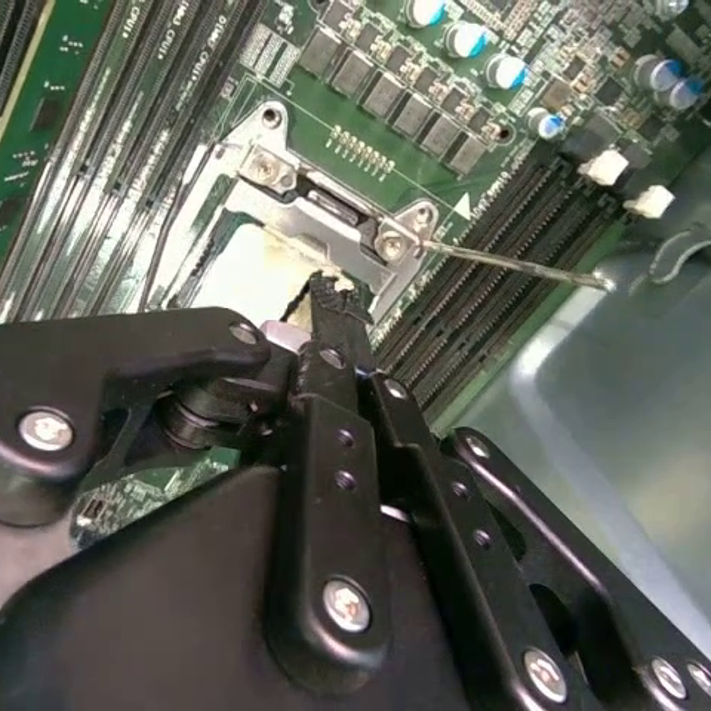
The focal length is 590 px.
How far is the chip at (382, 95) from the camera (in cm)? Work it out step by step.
Actual span ≈ 1.1 cm
Edges: (371, 113), (394, 79)
Apparent span = √((394 − 371)² + (113 − 79)²) = 41 px
Depth = focal length × actual span / apparent span = 590 × 1.1 / 41 = 15.8 cm
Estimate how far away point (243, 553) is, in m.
0.07
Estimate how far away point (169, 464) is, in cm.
10.6
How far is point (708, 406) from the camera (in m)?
0.15
